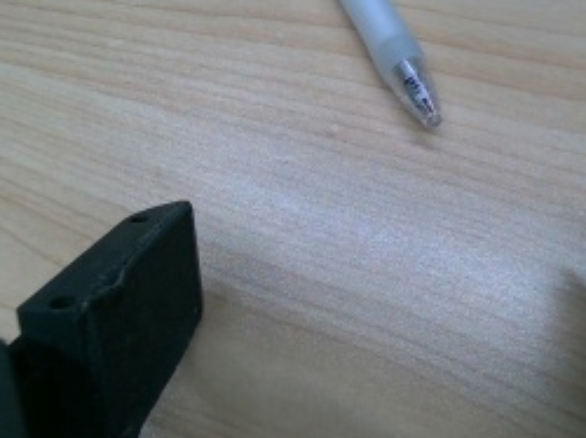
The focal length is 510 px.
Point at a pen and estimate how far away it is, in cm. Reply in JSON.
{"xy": [380, 22], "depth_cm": 12.6}
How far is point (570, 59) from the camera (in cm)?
13.1
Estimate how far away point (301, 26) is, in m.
0.136
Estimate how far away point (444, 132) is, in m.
0.121
